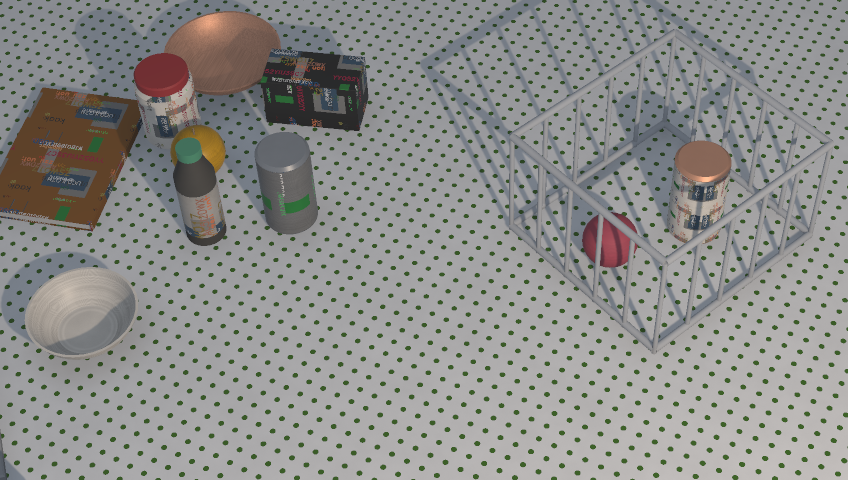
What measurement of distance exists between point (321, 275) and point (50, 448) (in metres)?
0.379

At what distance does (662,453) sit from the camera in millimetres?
1729

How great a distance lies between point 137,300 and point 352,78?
408 mm

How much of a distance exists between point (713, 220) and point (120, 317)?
0.716 m

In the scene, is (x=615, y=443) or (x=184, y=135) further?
(x=184, y=135)

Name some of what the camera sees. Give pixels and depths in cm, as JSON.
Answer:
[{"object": "jar", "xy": [165, 97], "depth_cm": 197.7}, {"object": "bottle", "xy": [198, 194], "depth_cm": 187.1}]

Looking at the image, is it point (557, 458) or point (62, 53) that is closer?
point (557, 458)

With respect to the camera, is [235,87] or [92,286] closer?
[92,286]

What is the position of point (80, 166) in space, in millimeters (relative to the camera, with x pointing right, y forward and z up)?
(-441, 2020, 94)

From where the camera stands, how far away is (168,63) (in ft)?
6.541

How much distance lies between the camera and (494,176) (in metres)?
2.000

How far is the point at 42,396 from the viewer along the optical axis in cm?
180.8

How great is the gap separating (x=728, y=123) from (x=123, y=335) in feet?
2.527

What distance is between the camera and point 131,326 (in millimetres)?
1818

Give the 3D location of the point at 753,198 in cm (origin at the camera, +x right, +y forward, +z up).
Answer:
(36.4, 173.7, 4.6)

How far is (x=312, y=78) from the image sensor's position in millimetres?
2018

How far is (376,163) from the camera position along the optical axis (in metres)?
2.022

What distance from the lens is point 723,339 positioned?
1.824 m
